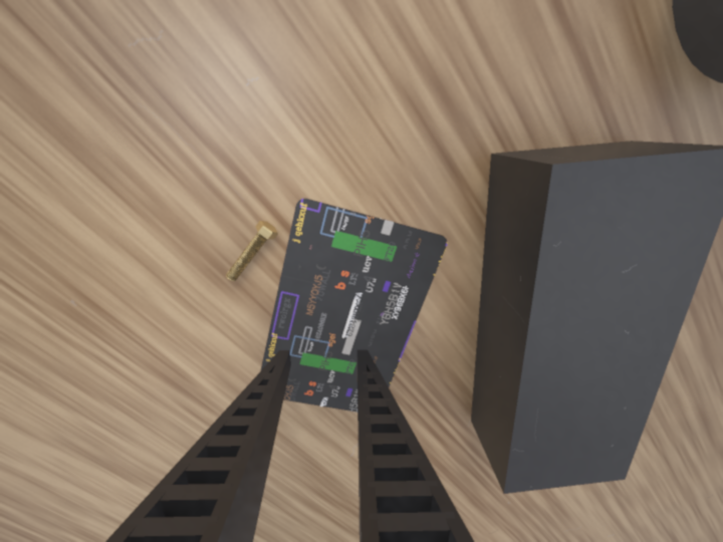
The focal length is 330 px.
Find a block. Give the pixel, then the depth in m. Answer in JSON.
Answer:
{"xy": [585, 301], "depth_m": 0.091}

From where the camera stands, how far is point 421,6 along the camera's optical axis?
0.295 ft

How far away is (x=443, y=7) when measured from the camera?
90 millimetres

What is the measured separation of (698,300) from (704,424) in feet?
0.260

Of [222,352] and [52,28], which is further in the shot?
[222,352]

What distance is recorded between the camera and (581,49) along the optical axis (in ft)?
0.316

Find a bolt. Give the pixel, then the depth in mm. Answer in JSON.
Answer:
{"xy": [252, 249], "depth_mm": 109}

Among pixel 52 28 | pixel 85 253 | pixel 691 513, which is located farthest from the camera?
pixel 691 513

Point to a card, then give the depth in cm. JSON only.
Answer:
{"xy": [347, 299], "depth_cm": 12.3}

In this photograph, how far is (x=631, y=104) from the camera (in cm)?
10.3

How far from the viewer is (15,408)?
134 mm

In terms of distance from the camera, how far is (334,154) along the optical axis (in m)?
0.103

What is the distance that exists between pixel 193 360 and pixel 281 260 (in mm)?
57

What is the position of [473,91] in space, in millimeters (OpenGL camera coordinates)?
(33, 54, -99)

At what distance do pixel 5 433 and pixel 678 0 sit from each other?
28.1 cm

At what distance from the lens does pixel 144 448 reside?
0.148m

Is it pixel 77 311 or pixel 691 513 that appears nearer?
pixel 77 311

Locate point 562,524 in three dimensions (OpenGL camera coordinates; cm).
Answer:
(11.7, -14.8, -19.3)

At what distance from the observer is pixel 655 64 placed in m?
0.099

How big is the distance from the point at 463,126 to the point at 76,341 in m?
0.157
